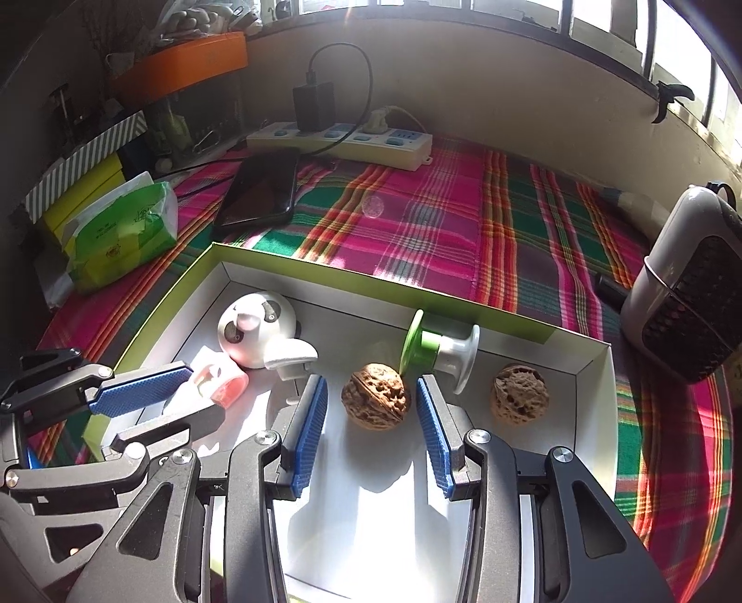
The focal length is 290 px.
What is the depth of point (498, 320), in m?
0.127
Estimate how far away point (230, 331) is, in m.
0.138
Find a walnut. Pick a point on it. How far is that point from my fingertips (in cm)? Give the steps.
Where the fingertips would meet: at (371, 389), depth ≈ 12.9 cm
Walnut: at (374, 396), depth ≈ 11.2 cm
Ahead = object depth - fingertip depth = 11.2 - 12.9 = -1.7 cm
Right of the fingertips ≈ 0.1 cm
Down from the fingertips ≈ -0.2 cm
Total distance = √(ahead² + right² + down²) = √((-1.7)² + 0.1² + (-0.2)²) = 1.7 cm
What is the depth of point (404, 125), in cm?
33.2
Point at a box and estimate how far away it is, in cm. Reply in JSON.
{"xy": [372, 503], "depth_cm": 10.5}
